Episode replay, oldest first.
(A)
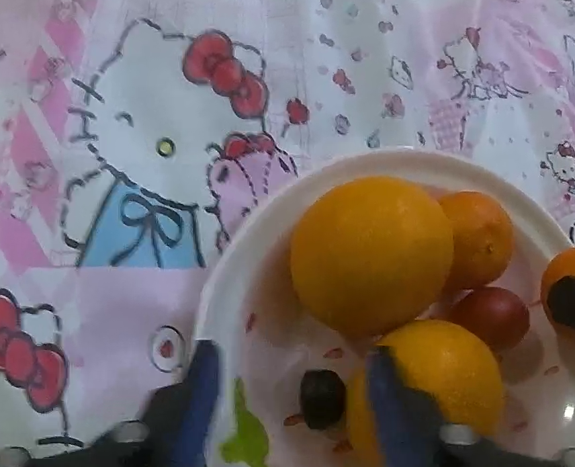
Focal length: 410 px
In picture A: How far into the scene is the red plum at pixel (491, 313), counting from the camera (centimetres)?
16.0 cm
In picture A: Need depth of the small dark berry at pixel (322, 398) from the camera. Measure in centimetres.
14.9 cm
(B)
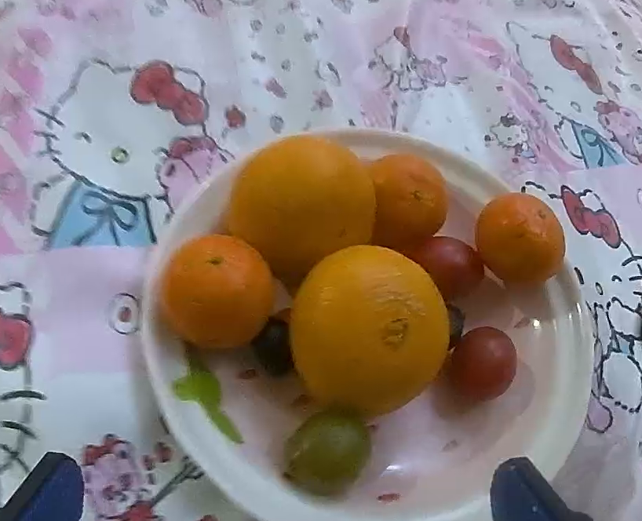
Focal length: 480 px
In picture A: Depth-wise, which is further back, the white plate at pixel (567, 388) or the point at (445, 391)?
the white plate at pixel (567, 388)
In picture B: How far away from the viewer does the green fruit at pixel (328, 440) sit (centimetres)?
16.1 cm
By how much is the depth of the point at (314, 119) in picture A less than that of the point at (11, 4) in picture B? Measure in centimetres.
6.0 cm
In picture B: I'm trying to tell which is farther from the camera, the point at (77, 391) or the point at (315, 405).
the point at (315, 405)
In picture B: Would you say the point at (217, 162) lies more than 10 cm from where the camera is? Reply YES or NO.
YES
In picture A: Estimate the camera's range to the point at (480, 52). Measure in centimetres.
23.6 cm
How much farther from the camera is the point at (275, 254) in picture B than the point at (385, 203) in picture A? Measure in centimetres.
5.4 cm
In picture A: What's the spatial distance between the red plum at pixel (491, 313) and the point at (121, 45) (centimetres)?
21.8 cm
